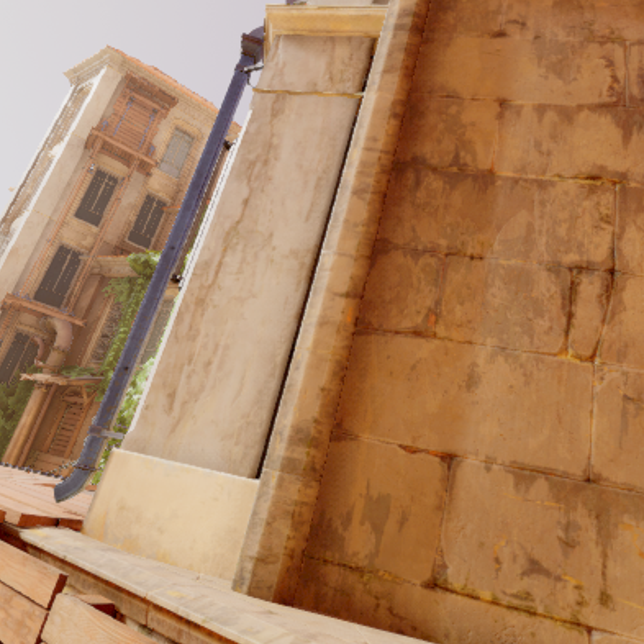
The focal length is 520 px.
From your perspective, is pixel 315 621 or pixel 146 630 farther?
pixel 315 621

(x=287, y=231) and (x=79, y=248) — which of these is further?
(x=79, y=248)

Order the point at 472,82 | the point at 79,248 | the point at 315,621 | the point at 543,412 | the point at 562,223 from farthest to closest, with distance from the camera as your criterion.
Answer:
the point at 79,248 → the point at 472,82 → the point at 562,223 → the point at 543,412 → the point at 315,621

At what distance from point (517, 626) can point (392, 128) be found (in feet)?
10.6

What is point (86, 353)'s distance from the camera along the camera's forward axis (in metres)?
20.2

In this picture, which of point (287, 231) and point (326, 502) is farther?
point (287, 231)

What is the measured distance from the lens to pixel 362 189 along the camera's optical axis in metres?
3.67

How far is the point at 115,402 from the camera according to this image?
403cm

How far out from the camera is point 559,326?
124 inches

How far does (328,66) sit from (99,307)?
18.4 meters

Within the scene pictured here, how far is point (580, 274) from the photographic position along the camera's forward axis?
325 cm

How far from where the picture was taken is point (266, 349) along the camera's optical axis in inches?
148

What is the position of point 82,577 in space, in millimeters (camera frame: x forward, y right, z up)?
(2679, -1149, -1229)

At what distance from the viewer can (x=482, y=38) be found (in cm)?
415

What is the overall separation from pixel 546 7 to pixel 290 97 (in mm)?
2281

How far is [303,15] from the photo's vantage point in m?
4.81

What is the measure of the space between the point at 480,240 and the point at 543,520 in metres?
1.77

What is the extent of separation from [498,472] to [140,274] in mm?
19248

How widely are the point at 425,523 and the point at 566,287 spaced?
168 cm

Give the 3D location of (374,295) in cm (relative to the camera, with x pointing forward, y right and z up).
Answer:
(349, 36, 18)

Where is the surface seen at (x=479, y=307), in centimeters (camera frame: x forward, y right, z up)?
(331, 102, 10)

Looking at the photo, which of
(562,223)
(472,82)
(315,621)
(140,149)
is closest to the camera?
(315,621)

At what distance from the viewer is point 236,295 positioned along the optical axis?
396cm
